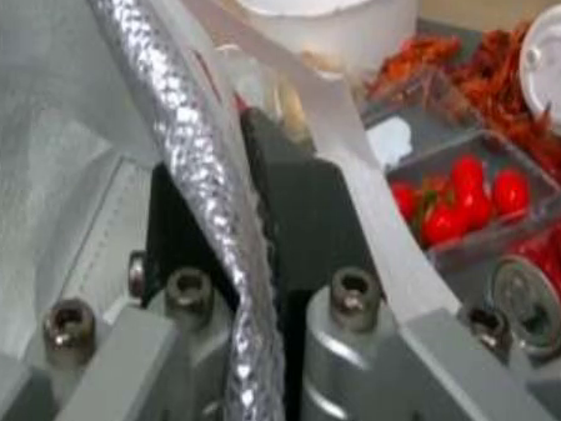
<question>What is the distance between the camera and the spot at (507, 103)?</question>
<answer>I'd say 60.7 centimetres.</answer>
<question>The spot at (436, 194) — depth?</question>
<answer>It's 51.1 centimetres away.</answer>
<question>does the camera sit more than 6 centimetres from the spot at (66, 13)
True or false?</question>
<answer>True.</answer>
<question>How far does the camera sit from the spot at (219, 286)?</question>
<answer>About 10.5 centimetres from the camera.</answer>
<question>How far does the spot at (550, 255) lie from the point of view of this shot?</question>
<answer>It's 41.8 centimetres away.</answer>
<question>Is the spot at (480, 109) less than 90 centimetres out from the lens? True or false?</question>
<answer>True.</answer>
